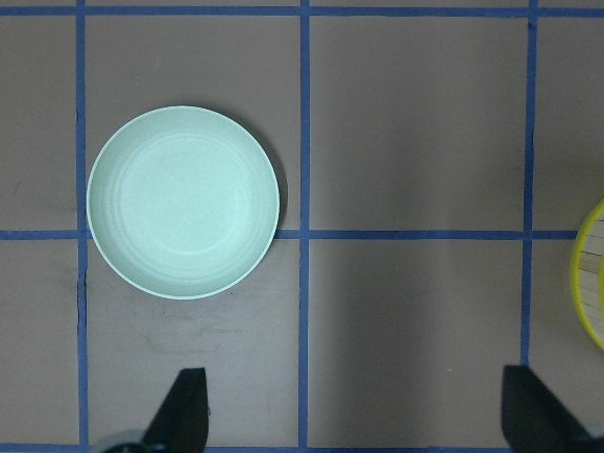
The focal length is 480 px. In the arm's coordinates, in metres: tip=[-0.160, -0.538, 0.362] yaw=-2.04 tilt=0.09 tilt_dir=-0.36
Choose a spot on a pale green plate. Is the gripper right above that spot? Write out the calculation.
Pale green plate: at (182, 196)
Where the gripper would land: (329, 250)
Gap right in the picture: about -0.158 m
Gap up in the picture: about 0.060 m
Picture right, in the arm's axes = (cos(yaw), sin(yaw)) = (cos(-2.04), sin(-2.04)) = (-0.452, -0.892)
Picture up, in the arm's axes = (-sin(yaw), cos(yaw)) = (0.892, -0.452)
Move = gap right * picture right + gap up * picture up = -0.158 * (-0.452, -0.892) + 0.060 * (0.892, -0.452) = (0.125, 0.114) m
New position = tip + move = (-0.160, -0.538) + (0.125, 0.114) = (-0.035, -0.424) m
Distance to move = sqrt(0.125^2 + 0.114^2) = 0.169 m
Lined up (within 0.02 m)? 0.169 >= 0.02, so no
